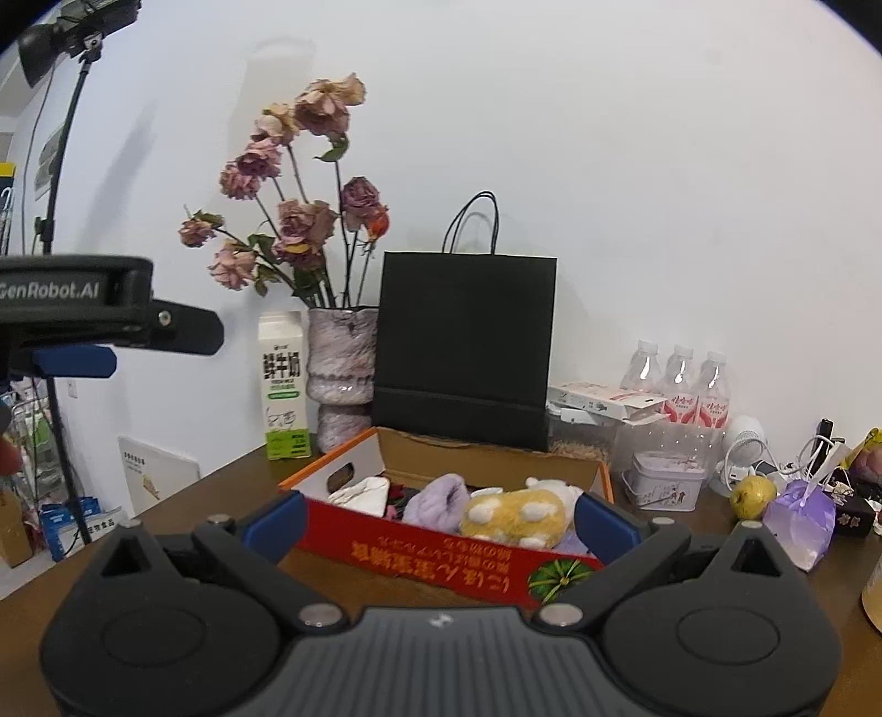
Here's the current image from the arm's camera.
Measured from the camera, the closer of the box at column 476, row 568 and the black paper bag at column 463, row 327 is the box.
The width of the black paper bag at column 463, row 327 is 25 cm.
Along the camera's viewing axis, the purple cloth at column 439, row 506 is 42 cm out.
